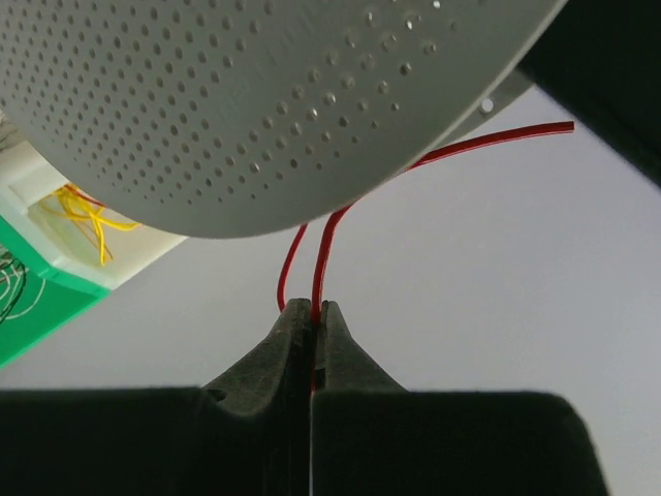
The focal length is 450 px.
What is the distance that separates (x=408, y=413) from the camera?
0.032m

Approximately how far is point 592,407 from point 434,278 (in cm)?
31.2

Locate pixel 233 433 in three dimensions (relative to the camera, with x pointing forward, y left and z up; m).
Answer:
(0.043, 0.009, -0.018)

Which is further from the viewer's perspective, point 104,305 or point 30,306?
point 104,305

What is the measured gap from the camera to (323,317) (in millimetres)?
121

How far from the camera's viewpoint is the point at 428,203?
720 mm

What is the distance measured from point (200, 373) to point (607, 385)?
0.623 m

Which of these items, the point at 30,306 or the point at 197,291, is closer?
the point at 30,306

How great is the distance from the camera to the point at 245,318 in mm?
681

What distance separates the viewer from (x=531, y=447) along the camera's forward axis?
3.0 cm

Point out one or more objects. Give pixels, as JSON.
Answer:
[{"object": "perforated flange", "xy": [244, 103]}, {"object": "red wire", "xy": [323, 248]}]

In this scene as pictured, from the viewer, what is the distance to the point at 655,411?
2.215 feet

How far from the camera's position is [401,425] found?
32 mm

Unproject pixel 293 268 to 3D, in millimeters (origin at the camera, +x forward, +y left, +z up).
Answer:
(698, 57, -31)

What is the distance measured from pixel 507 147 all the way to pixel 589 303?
0.284m

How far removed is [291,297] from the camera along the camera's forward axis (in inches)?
27.27

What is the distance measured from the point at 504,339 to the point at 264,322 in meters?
0.371

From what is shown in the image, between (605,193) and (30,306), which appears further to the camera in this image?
(605,193)
